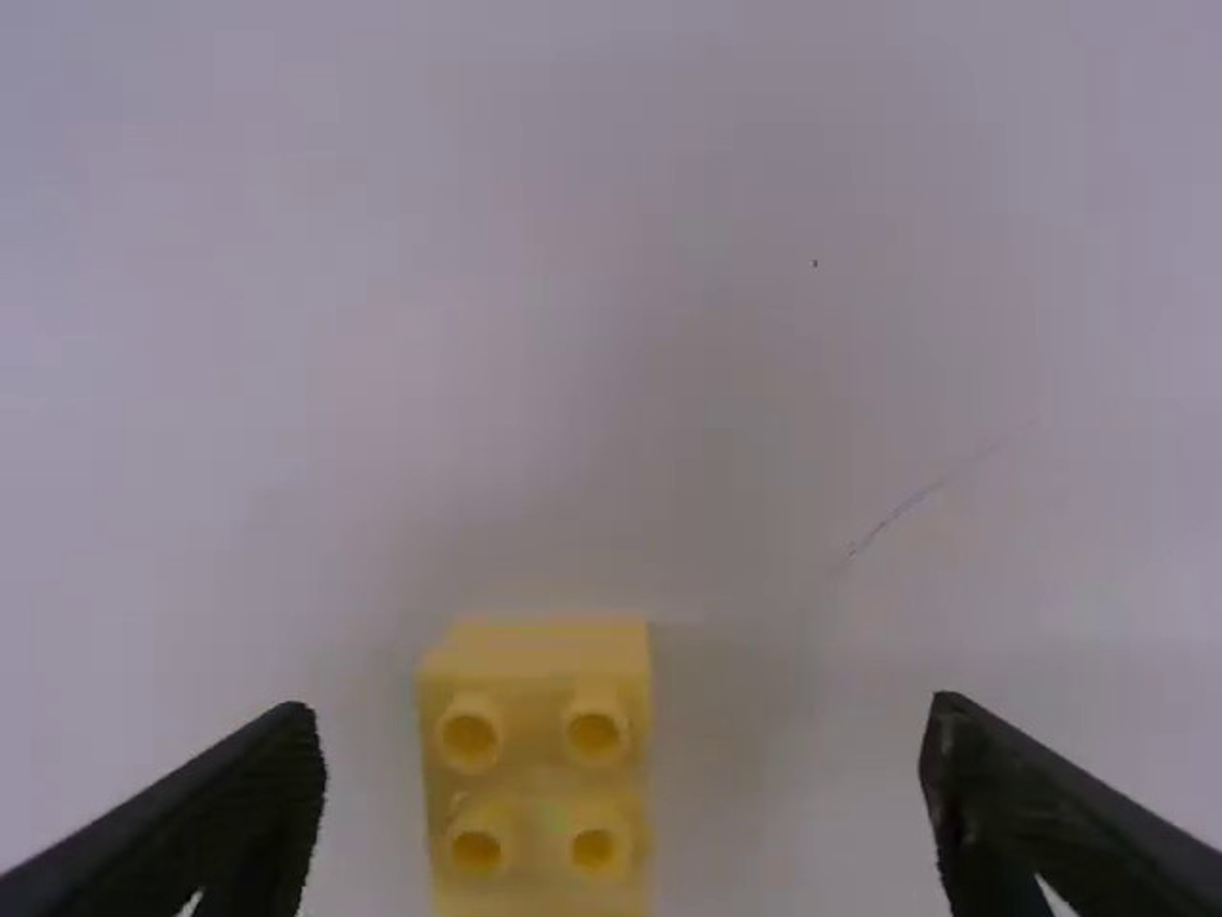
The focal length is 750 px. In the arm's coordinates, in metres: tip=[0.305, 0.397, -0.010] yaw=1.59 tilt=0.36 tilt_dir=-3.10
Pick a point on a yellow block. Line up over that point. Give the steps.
Yellow block: at (539, 755)
Where the gripper would land: (618, 741)
Offset right in the image ≈ -0.009 m
Offset up in the image ≈ 0.000 m
Image right, in the arm's axes = (cos(yaw), sin(yaw)) = (cos(1.59), sin(1.59)) = (-0.019, 1.000)
Image up, in the arm's axes = (-sin(yaw), cos(yaw)) = (-1.000, -0.019)
Move = offset right × image right + offset up × image up = -0.009 × (-0.019, 1.000) + 0.000 × (-1.000, -0.019) = (0.000, -0.009) m
Goal = tip + move = (0.305, 0.397) + (0.000, -0.009) = (0.305, 0.388) m
Length of the move = √(0.000² + (-0.009)²) = 0.009 m
Lined up before the move (within 0.02 m)? 0.009 < 0.02, so yes
